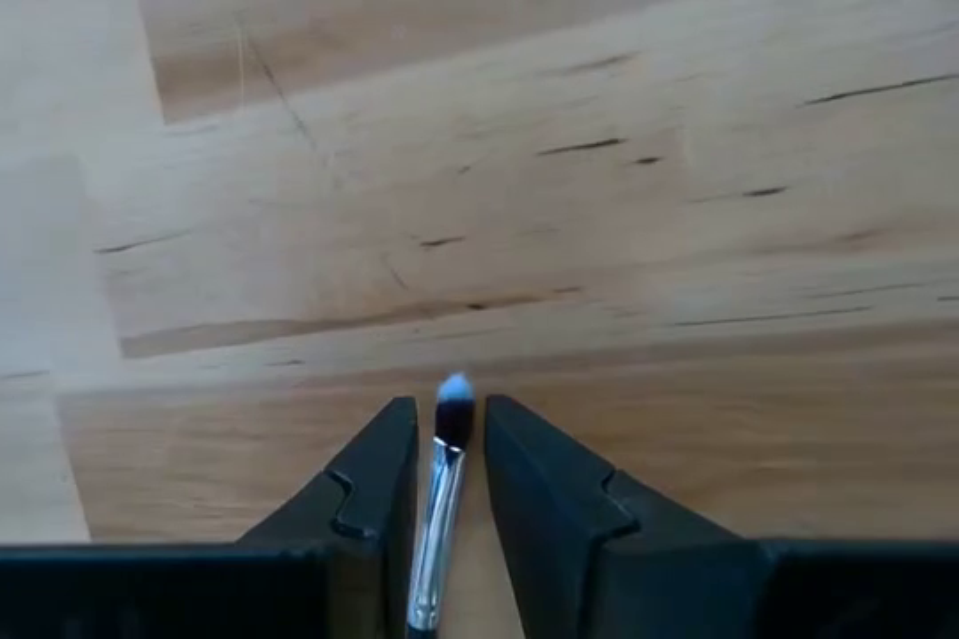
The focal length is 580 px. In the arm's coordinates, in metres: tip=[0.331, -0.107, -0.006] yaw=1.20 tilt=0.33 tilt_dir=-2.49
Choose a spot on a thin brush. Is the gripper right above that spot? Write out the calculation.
Thin brush: pixel (441, 515)
Going straight down, the gripper lands at: (459, 411)
Gap right in the image ≈ -0.003 m
Gap up in the image ≈ -0.022 m
Image right, in the arm's axes = (cos(yaw), sin(yaw)) = (cos(1.20), sin(1.20)) = (0.362, 0.932)
Image up, in the arm's axes = (-sin(yaw), cos(yaw)) = (-0.932, 0.362)
Move = gap right × image right + gap up × image up = -0.003 × (0.362, 0.932) + (-0.022) × (-0.932, 0.362) = (0.019, -0.011) m
New position = tip + move = (0.331, -0.107) + (0.019, -0.011) = (0.350, -0.118) m
Distance to move = √(0.019² + (-0.011)²) = 0.022 m
Lined up (within 0.02 m)? 0.022 ≥ 0.02, so no
